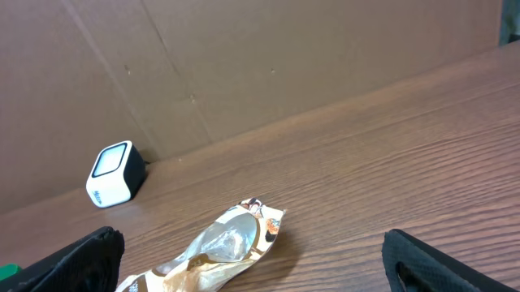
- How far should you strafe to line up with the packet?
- About 2.6 centimetres left, I think.
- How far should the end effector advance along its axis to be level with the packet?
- The packet is 13.3 centimetres ahead.
